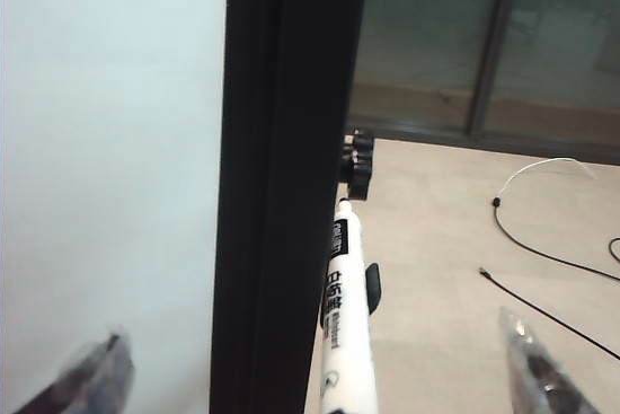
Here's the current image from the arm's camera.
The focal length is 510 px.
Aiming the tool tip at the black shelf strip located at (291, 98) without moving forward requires 1 cm to the left and 2 cm up.
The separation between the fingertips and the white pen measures 7 cm.
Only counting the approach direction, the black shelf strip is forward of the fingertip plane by 6 cm.
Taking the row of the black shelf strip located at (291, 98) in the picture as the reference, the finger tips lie below it.
